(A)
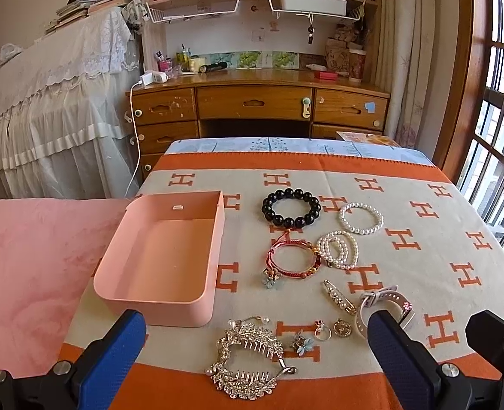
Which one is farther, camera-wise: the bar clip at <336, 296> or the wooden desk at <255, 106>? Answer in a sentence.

Between the wooden desk at <255, 106> and the bar clip at <336, 296>, the one that lies farther from the camera is the wooden desk.

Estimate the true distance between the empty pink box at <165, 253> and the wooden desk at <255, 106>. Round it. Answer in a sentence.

The empty pink box at <165, 253> and the wooden desk at <255, 106> sit about 35 inches from each other.

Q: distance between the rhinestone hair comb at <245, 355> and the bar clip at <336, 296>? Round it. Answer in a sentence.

The rhinestone hair comb at <245, 355> and the bar clip at <336, 296> sit about 5 inches from each other.

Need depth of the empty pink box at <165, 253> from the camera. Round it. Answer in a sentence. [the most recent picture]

The empty pink box at <165, 253> sits 13 inches from the camera.

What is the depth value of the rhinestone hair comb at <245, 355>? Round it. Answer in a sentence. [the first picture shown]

The distance between the lens and the rhinestone hair comb at <245, 355> is 9 inches.

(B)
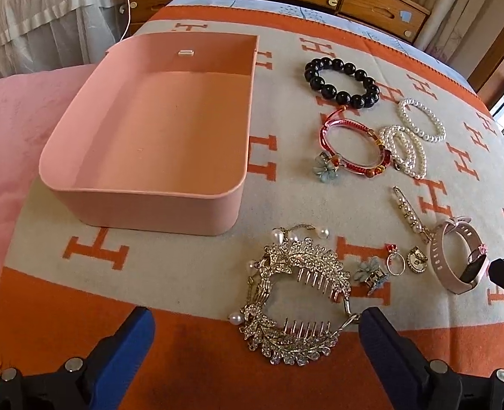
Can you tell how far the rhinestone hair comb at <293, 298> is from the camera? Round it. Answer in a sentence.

The rhinestone hair comb at <293, 298> appears at a camera distance of 6 inches.

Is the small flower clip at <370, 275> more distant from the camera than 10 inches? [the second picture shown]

no

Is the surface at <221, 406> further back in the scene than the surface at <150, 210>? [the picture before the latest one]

no

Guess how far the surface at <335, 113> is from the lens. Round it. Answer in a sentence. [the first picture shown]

The camera sees the surface at <335, 113> at a depth of 41 inches.

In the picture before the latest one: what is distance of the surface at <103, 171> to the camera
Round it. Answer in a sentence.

The surface at <103, 171> lies at roughly 46 inches from the camera.

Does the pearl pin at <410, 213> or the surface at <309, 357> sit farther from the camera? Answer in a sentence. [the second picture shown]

When the pearl pin at <410, 213> and the surface at <309, 357> are compared by camera distance, the farther is the pearl pin at <410, 213>.

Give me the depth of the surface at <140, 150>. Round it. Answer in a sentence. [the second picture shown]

The surface at <140, 150> appears at a camera distance of 7 inches.

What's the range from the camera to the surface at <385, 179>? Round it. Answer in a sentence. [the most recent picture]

The surface at <385, 179> is at a depth of 8 inches.

